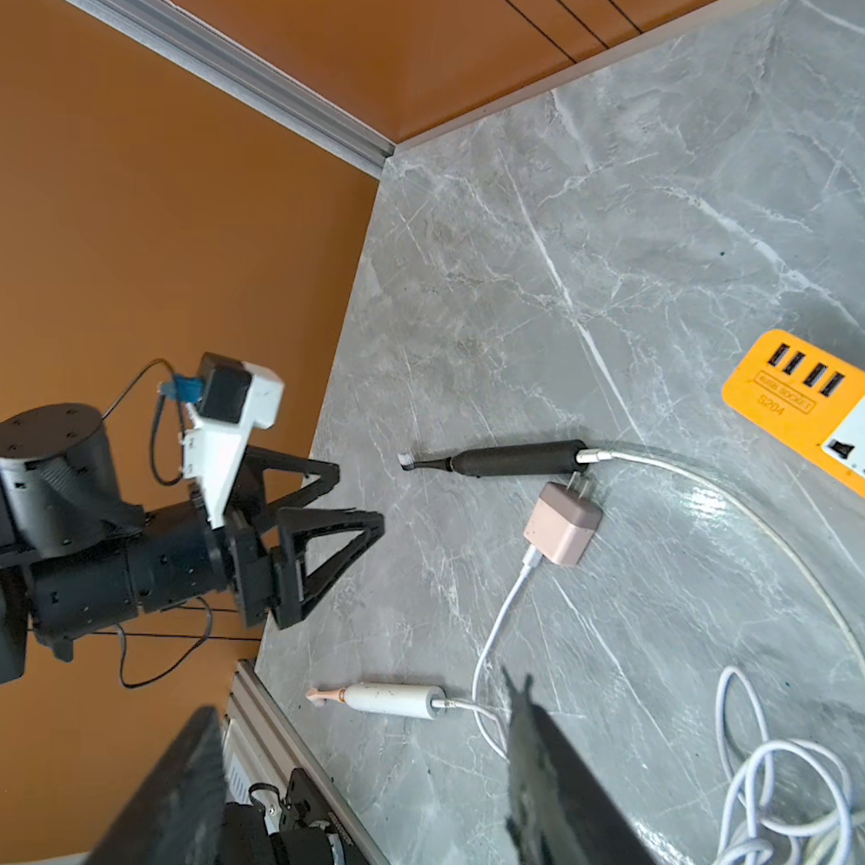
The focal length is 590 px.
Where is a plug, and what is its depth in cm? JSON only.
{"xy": [563, 521], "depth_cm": 42.8}
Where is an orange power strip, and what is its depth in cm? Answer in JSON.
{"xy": [835, 412], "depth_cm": 30.4}
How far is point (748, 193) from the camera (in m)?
0.400
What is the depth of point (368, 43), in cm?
65.8
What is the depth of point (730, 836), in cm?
32.5
